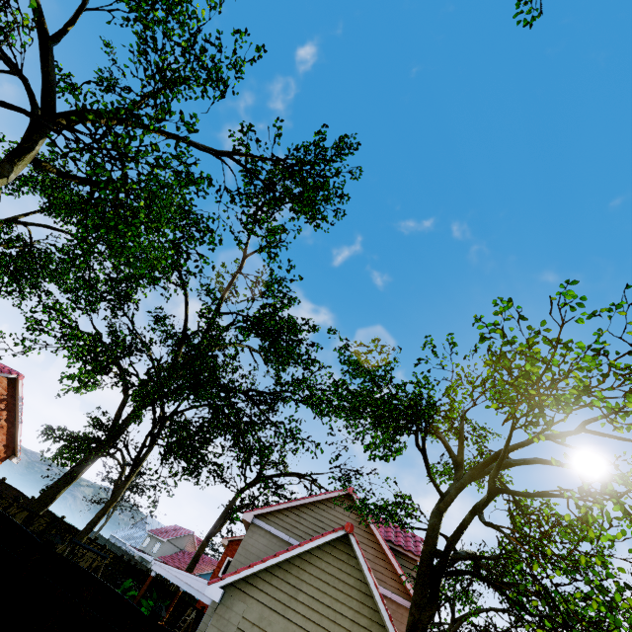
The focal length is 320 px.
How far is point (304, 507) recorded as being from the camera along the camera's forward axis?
52.9ft

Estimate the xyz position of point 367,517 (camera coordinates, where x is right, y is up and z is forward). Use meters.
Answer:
(1.82, -7.10, 11.11)

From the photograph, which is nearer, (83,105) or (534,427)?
(83,105)

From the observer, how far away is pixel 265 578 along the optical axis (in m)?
10.2

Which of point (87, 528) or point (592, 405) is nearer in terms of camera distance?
point (592, 405)

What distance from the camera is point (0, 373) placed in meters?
18.3

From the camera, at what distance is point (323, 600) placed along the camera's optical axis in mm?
9898

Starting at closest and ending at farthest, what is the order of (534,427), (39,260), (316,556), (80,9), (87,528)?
(534,427) < (80,9) < (316,556) < (87,528) < (39,260)

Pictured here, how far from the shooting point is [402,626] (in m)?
13.2

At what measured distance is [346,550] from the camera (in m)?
10.9

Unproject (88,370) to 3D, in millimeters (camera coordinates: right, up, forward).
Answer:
(-12763, -3073, 17719)

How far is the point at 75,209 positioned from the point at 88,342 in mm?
10017

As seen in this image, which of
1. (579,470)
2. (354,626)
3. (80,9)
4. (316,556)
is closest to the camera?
(579,470)

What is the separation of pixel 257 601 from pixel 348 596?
2.84 metres

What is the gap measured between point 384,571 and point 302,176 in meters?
17.2

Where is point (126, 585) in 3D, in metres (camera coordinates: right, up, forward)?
(-7.81, -11.12, 13.05)

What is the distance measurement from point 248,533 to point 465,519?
11.8m

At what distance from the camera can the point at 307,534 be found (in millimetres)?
15297

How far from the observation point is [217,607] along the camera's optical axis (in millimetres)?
9586

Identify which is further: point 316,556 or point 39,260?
point 39,260

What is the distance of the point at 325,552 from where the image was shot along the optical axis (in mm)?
10797

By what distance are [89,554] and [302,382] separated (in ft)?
51.3

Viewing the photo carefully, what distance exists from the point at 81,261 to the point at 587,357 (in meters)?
11.5
